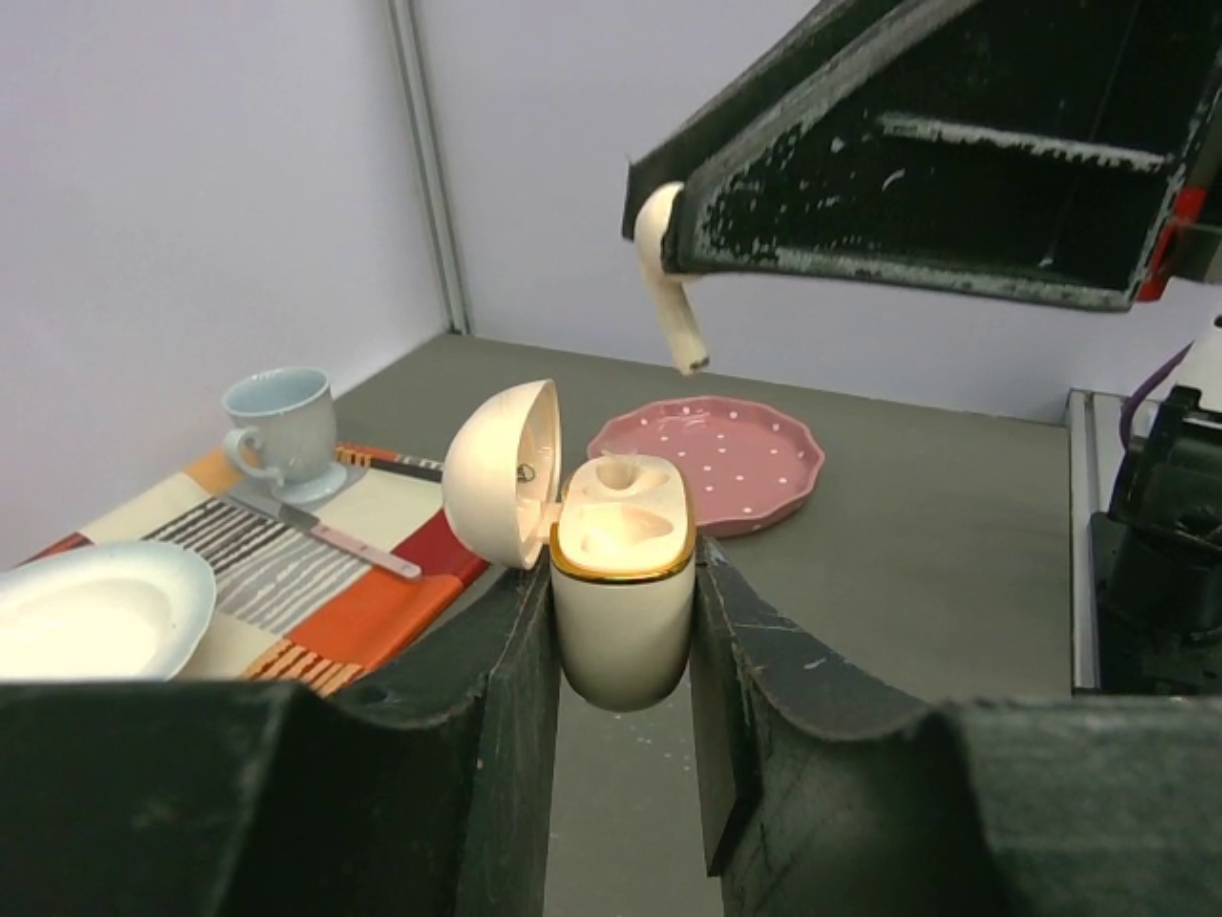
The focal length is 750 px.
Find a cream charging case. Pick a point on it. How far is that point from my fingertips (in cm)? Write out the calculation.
Where the fingertips would meet: at (625, 556), depth ≈ 14.9 cm
Cream charging case: at (617, 533), depth ≈ 11.7 cm
Ahead = object depth − fingertip depth = 11.7 − 14.9 = -3.2 cm
Right of the fingertips ≈ -0.1 cm
Down from the fingertips ≈ -0.8 cm
Straight-line distance = √(ahead² + right² + down²) = √((-3.2)² + (-0.1)² + (-0.8)²) = 3.3 cm
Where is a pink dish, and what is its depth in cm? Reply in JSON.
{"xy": [749, 459], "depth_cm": 64.3}
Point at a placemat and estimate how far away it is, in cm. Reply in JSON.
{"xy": [308, 612], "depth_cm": 51.9}
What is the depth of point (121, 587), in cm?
51.6
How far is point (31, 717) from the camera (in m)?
0.033
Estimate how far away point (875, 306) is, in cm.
74.3
